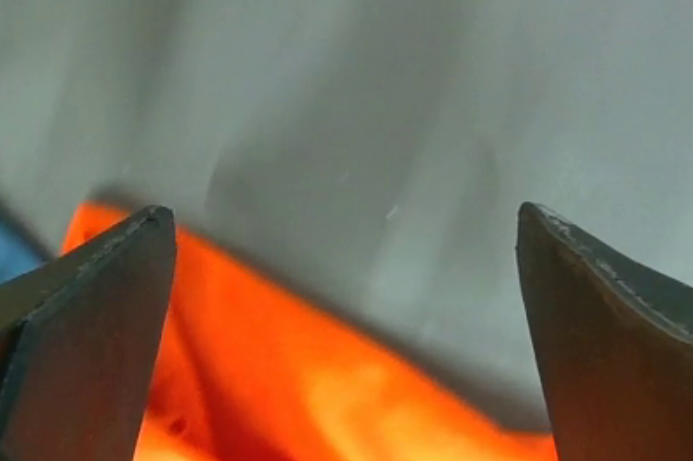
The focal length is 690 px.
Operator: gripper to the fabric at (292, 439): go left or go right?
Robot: left
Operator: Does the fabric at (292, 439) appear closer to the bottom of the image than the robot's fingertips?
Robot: yes
